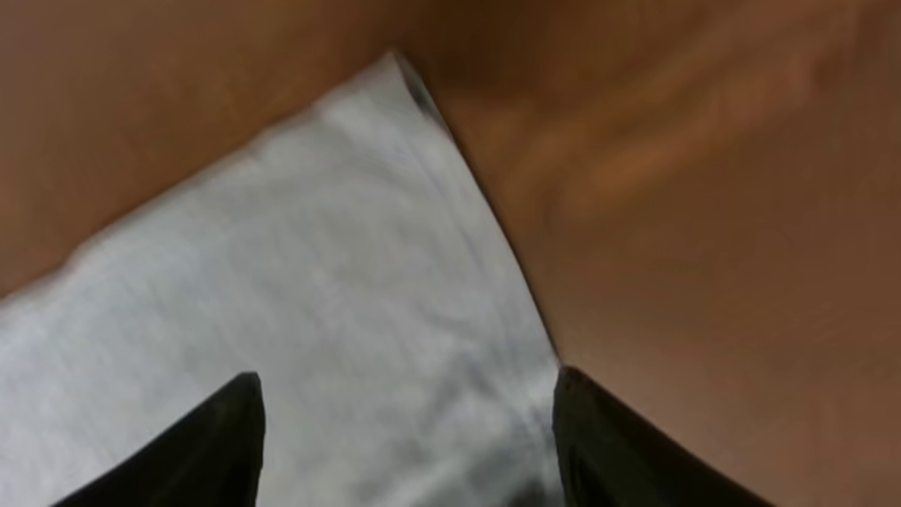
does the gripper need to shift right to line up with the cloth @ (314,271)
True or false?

False

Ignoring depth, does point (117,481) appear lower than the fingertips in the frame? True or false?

True

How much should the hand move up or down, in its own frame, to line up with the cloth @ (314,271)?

Down by 3.5 cm

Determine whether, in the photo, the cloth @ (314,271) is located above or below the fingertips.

Above

